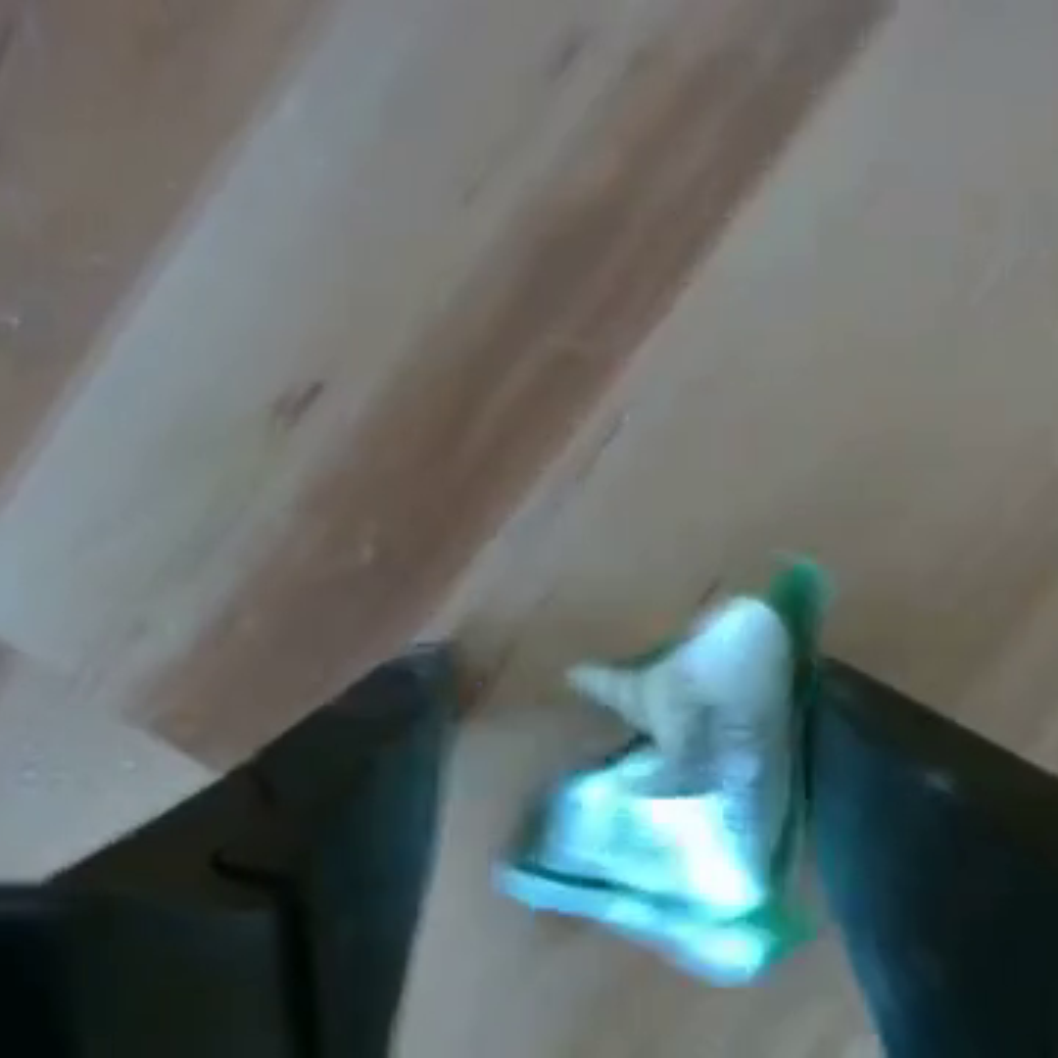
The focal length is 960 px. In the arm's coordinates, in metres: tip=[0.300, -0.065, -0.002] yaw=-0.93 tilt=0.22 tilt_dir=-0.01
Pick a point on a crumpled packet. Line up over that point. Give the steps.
Crumpled packet: at (668, 809)
Spot straight below the gripper: (629, 704)
Gap right in the picture: about 0.003 m
Gap up in the picture: about -0.009 m
Picture right, in the arm's axes = (cos(yaw), sin(yaw)) = (cos(-0.93), sin(-0.93)) = (0.598, -0.802)
Picture up, in the arm's axes = (-sin(yaw), cos(yaw)) = (0.802, 0.598)
Move = gap right * picture right + gap up * picture up = 0.003 * (0.598, -0.802) + (-0.009) * (0.802, 0.598) = (-0.005, -0.008) m
Target = tip + move = (0.300, -0.065) + (-0.005, -0.008) = (0.295, -0.073) m
Distance to move = sqrt((-0.005)^2 + (-0.008)^2) = 0.009 m
Lined up to begin with (within 0.02 m)? 0.009 < 0.02, so yes
